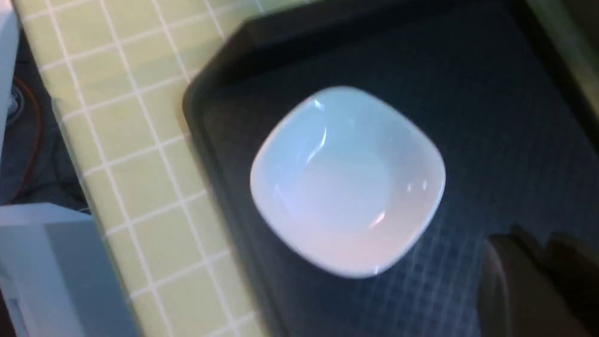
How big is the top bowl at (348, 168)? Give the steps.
Real size ≈ 13.1 cm
Edge pixels: (277, 125), (417, 238)
Apparent size = sqrt((417 - 277)^2 + (238 - 125)^2) = 180 px
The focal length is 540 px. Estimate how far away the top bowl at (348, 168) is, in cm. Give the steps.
Distance = focal length * real size / apparent size = 540 * 13.1 / 180 = 39.3 cm
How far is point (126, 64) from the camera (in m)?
0.441
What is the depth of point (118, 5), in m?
0.457
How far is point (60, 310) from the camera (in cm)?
66.9
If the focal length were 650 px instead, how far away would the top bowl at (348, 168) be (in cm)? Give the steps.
Distance = focal length * real size / apparent size = 650 * 13.1 / 180 = 47.3 cm
